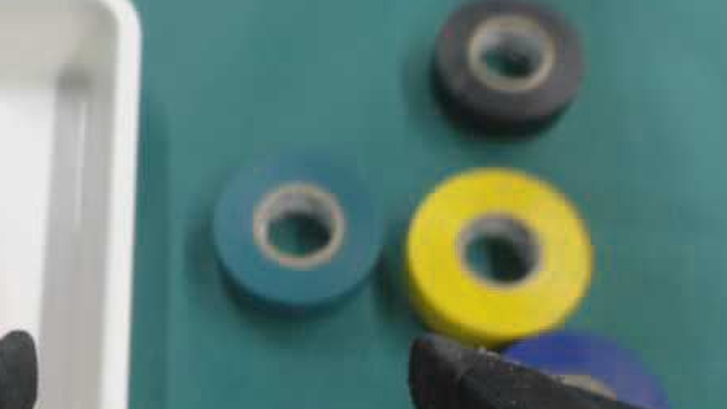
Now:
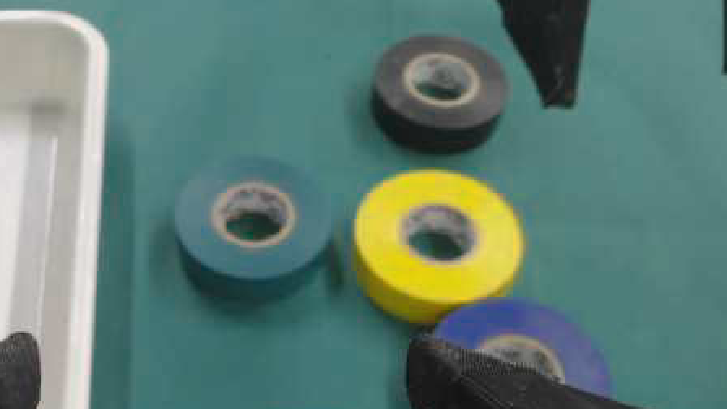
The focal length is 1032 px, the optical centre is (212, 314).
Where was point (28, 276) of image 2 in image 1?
[57, 289]
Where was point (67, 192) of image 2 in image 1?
[97, 191]
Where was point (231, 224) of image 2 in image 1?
[273, 236]
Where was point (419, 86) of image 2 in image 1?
[485, 62]
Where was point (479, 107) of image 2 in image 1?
[550, 89]
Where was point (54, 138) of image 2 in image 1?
[82, 120]
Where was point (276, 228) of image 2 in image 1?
[323, 240]
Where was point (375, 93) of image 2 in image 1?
[436, 68]
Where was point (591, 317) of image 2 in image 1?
[659, 342]
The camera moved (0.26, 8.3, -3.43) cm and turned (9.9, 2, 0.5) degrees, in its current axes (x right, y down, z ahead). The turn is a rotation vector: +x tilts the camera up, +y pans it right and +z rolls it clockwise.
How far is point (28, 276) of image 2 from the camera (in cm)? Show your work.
In image 1: (57, 289)
Lens distortion: small
Corrected for the turn = (57, 289) rotated by (-9.9, -2, -0.5) degrees = (19, 470)
Parallax in y = 470 − 276 = 194 px
Pixels from centre = 470 − 314 = 156 px
Depth = (focal length × move down − pixels from centre × move ahead) ÷ parallax = (1032 × 8.3 − 156 × (-3.43)) ÷ 194 = (8565.6 − (-535.08)) ÷ 194 = 9100.68 ÷ 194 = 46.9 cm
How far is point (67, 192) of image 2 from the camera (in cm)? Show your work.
In image 1: (97, 191)
Lens distortion: small
Corrected for the turn = (97, 191) rotated by (-9.9, -2, -0.5) degrees = (61, 371)
Parallax in y = 371 − 192 = 179 px
Pixels from centre = 371 − 314 = 57 px
Depth = (focal length × move down − pixels from centre × move ahead) ÷ parallax = (1032 × 8.3 − 57 × (-3.43)) ÷ 179 = (8565.6 − (-195.51)) ÷ 179 = 8761.11 ÷ 179 = 48.9 cm
